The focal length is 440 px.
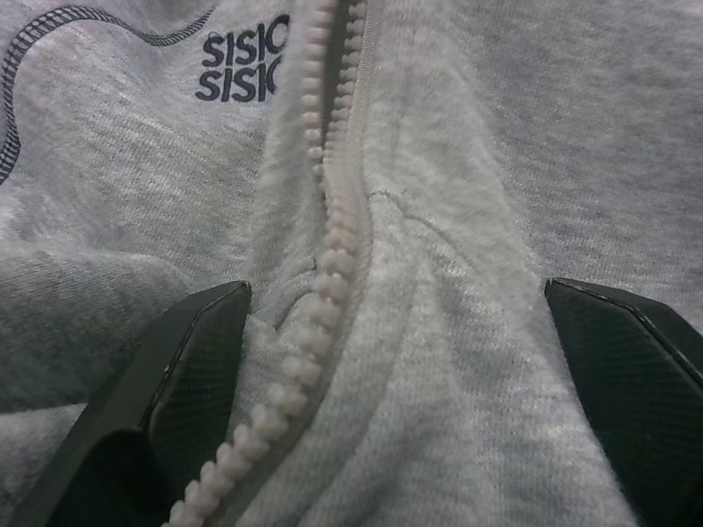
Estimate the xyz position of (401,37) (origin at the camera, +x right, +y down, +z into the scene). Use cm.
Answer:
(1.1, -5.2, 9.9)

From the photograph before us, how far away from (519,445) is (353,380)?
1.14 inches

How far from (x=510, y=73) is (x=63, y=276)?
0.348 ft

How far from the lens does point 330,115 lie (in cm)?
9.4

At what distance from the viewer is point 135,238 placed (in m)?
0.103

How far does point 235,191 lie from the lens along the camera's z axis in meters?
0.111

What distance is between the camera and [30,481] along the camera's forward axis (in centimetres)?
6.1

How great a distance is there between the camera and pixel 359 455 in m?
0.061

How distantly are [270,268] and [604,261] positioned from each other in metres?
0.077

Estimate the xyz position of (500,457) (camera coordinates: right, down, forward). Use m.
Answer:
(0.023, 0.030, 0.067)

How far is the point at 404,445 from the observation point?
63 millimetres

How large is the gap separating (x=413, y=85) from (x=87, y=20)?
0.094m

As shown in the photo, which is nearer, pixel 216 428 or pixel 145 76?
pixel 216 428

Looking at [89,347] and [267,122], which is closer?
[89,347]

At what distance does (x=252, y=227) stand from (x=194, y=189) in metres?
0.020

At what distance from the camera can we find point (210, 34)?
5.20 inches

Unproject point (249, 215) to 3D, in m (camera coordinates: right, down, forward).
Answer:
(-0.025, -0.012, 0.107)

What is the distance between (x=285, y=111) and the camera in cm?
10.2

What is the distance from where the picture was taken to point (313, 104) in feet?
0.310

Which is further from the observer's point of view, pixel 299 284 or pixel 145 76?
pixel 145 76

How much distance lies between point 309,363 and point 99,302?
1.62 inches
